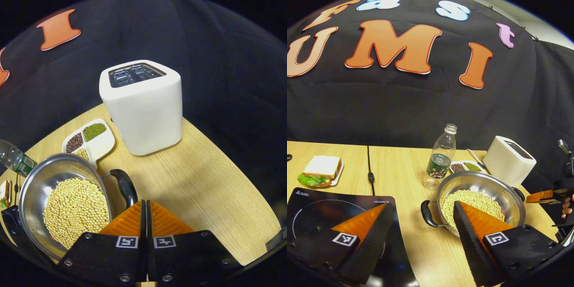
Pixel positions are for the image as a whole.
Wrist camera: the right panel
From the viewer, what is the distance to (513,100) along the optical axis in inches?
21.46

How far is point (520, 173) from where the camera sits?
0.398 metres

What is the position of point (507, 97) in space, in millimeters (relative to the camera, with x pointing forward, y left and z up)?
(545, -384, 255)

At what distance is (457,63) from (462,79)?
85 mm

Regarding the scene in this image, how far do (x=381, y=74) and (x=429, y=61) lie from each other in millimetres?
205

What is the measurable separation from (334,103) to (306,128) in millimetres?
240

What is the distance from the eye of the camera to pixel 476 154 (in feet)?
2.210

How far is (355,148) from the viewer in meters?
0.509

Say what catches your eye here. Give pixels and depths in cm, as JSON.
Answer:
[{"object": "induction cooktop", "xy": [319, 214], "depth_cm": 17.0}, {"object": "counter", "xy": [411, 228], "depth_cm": 25.9}]

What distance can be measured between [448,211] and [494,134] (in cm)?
52.3

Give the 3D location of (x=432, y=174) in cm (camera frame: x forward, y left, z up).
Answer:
(36.5, -0.8, -10.0)

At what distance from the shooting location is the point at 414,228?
259 mm

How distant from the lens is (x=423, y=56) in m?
0.433

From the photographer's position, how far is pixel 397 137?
2.065 ft

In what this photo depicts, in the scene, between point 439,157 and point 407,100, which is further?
point 407,100

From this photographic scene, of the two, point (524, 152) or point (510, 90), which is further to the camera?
point (510, 90)

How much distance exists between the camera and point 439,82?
51.2 centimetres

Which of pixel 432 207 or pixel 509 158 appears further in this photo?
pixel 509 158
